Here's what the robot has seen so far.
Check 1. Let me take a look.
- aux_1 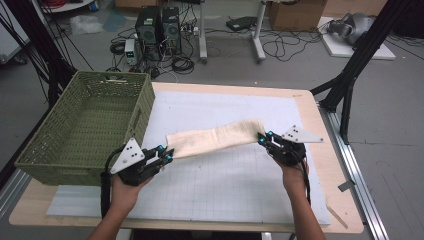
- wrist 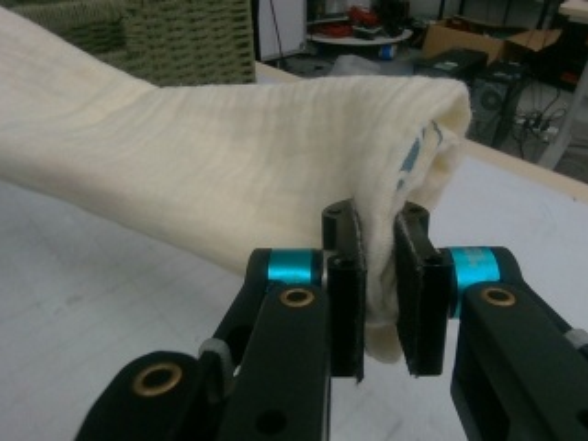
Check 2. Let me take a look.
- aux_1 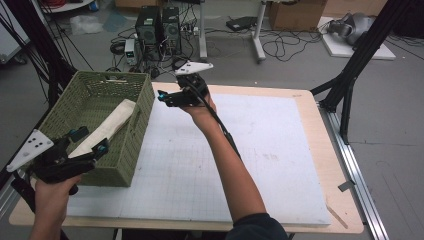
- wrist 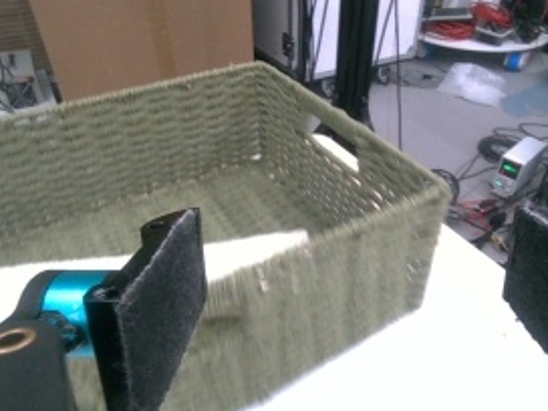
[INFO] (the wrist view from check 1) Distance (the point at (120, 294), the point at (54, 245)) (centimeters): 7.6
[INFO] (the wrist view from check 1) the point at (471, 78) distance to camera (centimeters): 163.2
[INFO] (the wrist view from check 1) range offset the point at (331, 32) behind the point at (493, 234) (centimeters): 252.8
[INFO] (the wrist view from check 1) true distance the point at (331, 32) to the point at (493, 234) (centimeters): 286.9
